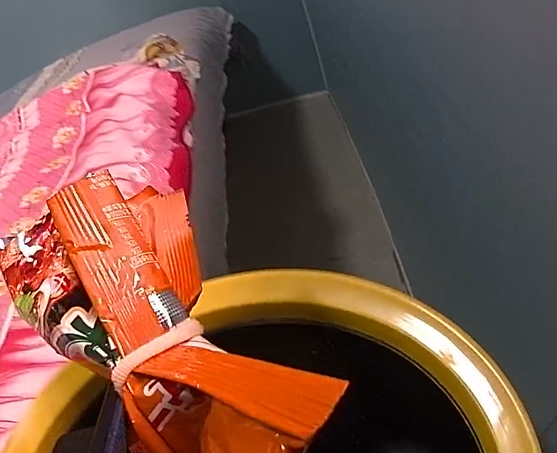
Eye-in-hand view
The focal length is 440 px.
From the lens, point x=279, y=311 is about 0.24 m away.
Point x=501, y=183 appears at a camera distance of 0.36 m.
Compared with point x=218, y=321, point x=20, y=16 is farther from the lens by 1.08 m.
